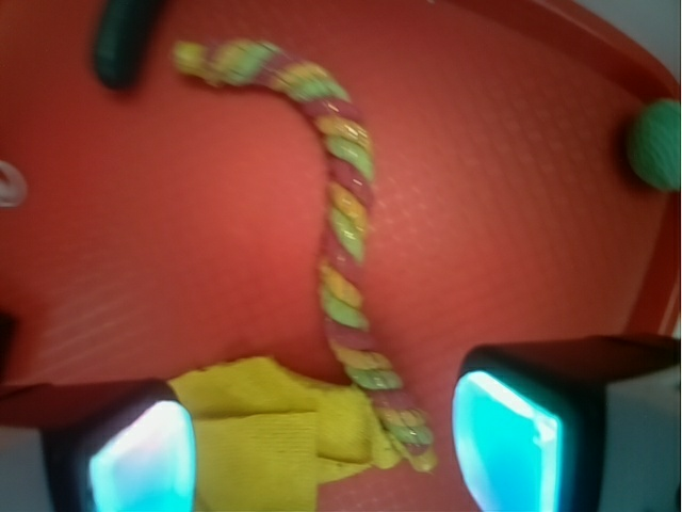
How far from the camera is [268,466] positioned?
0.496ft

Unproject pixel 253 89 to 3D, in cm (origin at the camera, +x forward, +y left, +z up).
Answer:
(15.5, 3.2, 7.7)

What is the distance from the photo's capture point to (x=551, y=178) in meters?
0.158

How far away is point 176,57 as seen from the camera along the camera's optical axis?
0.154m

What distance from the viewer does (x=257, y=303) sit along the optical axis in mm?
161

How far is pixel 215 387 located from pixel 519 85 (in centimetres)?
19.6

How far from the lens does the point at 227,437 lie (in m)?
0.152

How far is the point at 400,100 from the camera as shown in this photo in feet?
0.511

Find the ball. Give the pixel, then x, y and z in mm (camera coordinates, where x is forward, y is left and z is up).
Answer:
(655,144), at (138, -146, 51)

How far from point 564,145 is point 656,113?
0.042 meters

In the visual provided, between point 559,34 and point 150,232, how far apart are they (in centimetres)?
20.9

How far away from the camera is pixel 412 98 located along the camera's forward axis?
0.156 m

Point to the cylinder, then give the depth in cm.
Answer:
(123, 44), 13.8 cm

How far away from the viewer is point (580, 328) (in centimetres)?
16.3

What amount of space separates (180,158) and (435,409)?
0.166 metres

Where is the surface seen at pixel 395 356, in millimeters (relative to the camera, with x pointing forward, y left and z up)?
(163, -34, -45)

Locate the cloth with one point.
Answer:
(261,432)

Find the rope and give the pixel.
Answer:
(343, 228)
